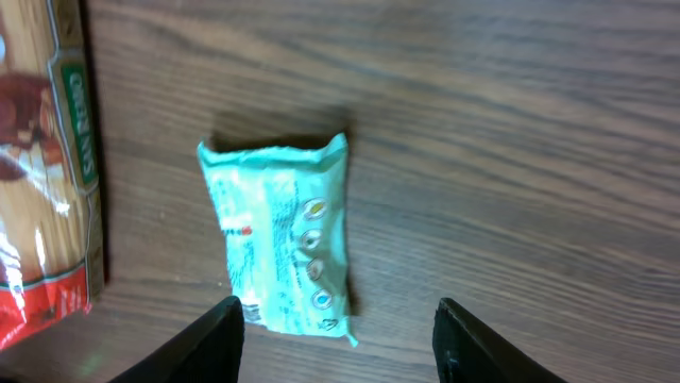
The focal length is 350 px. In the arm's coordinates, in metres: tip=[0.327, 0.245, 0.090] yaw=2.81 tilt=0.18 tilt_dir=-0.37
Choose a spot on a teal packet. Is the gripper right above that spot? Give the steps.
Teal packet: pixel (274, 185)
Spot straight below the gripper: (370, 182)
Gap right in the picture ~ -0.045 m
Gap up in the picture ~ 0.004 m
Picture right, in the arm's axes = (cos(yaw), sin(yaw)) = (cos(2.81), sin(2.81)) = (-0.946, 0.326)
Picture up, in the arm's axes = (-sin(yaw), cos(yaw)) = (-0.326, -0.946)
Move = gap right * picture right + gap up * picture up = -0.045 * (-0.946, 0.326) + 0.004 * (-0.326, -0.946) = (0.041, -0.018) m
Target = tip + move = (0.327, 0.245) + (0.041, -0.018) = (0.368, 0.227) m
Length of the move = sqrt(0.041**2 + (-0.018)**2) = 0.045 m
Lined up (within 0.02 m)? 0.045 >= 0.02, so no
